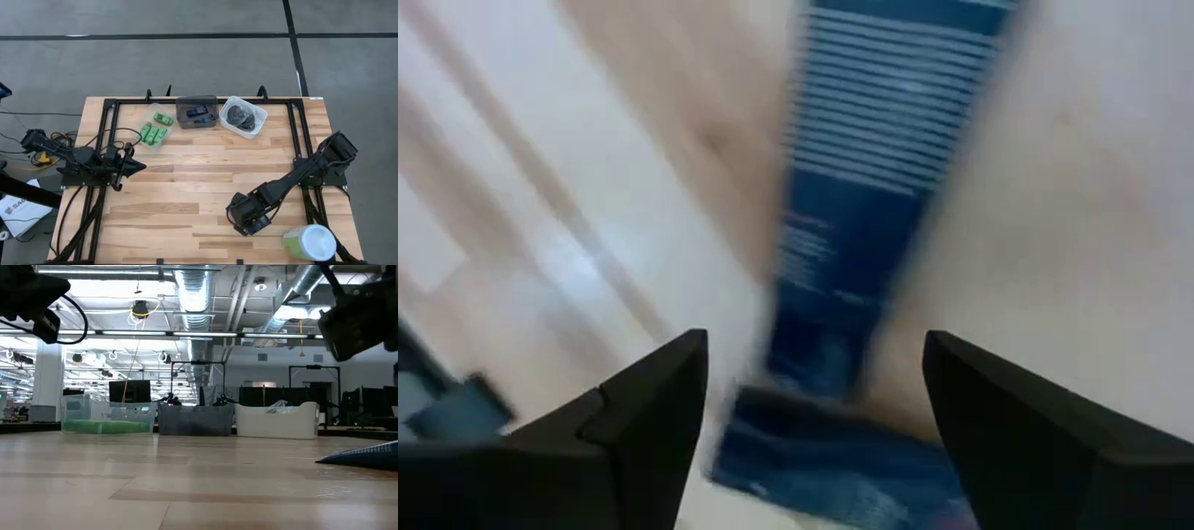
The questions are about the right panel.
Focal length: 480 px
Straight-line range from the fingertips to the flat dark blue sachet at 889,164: 1.7 in.
